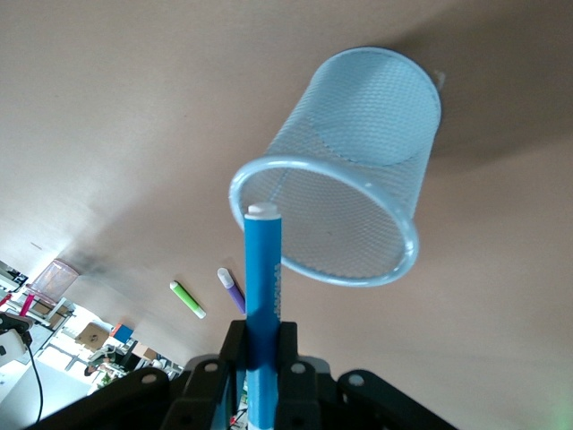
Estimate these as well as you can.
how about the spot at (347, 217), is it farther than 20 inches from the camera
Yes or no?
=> no
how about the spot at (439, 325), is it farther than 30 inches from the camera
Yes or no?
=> no
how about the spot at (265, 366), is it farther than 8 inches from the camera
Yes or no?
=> no
